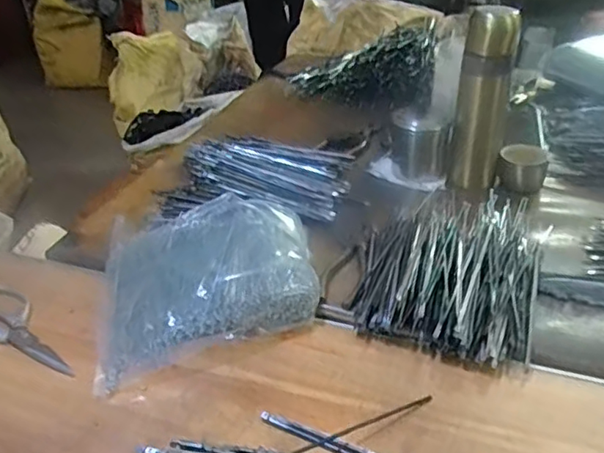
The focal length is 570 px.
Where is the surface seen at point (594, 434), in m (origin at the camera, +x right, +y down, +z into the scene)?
(0.238, 0.169, 0.470)

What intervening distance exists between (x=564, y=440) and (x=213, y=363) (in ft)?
1.031

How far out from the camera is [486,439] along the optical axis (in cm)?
47.3

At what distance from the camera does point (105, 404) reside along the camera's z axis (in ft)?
1.714

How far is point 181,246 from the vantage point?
0.667m

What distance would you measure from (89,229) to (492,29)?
587mm

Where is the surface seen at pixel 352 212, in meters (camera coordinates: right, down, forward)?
(0.066, -0.019, 0.757)

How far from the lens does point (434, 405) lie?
50.6 cm

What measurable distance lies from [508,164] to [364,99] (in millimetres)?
371

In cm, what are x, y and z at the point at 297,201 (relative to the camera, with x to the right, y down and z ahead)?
(-0.6, -3.3, 75.3)

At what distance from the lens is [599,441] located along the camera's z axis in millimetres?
464

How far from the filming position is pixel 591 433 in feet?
1.543

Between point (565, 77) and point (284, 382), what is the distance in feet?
2.909

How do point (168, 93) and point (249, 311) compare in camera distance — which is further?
point (168, 93)

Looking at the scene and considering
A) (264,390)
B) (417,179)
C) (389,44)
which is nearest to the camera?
(264,390)

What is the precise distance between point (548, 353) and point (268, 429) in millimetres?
268

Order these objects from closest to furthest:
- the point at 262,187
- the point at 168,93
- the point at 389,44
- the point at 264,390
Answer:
1. the point at 264,390
2. the point at 262,187
3. the point at 389,44
4. the point at 168,93

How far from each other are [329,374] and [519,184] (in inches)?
16.61

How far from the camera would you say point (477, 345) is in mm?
538

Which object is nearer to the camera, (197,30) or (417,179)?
(417,179)

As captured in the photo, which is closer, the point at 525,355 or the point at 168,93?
the point at 525,355

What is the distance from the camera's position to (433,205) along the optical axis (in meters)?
0.708

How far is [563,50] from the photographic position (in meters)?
1.112
